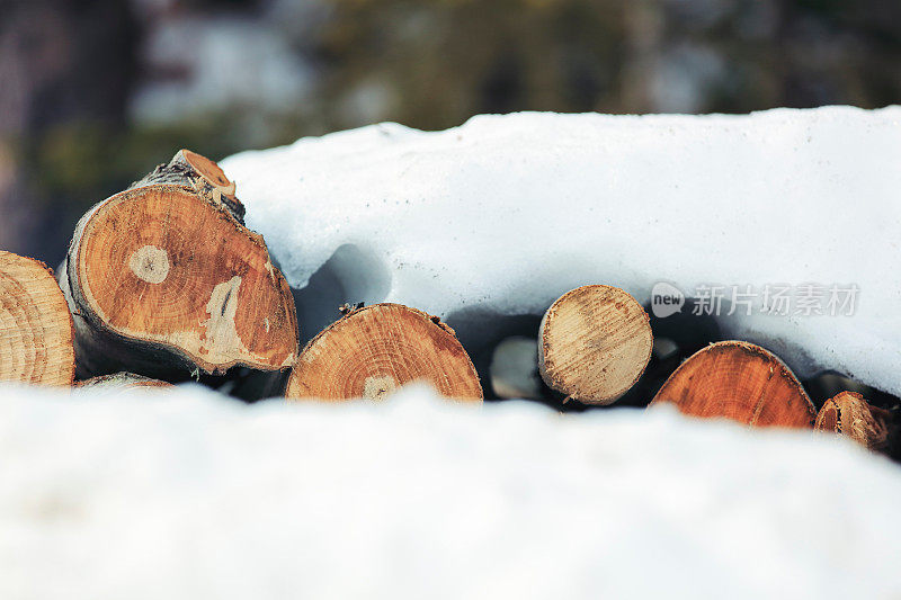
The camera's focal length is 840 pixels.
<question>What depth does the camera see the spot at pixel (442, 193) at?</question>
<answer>82.1 cm</answer>
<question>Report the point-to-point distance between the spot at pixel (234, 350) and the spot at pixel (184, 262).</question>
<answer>8.9 cm</answer>
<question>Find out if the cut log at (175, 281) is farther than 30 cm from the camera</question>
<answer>yes</answer>
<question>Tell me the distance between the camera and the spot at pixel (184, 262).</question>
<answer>73.9 cm</answer>
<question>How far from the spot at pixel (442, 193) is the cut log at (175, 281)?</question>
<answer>26.4 cm</answer>
